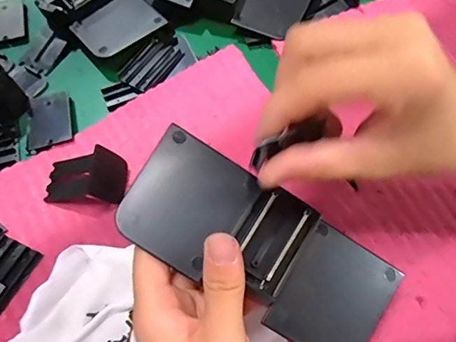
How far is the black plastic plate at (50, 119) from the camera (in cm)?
35.6
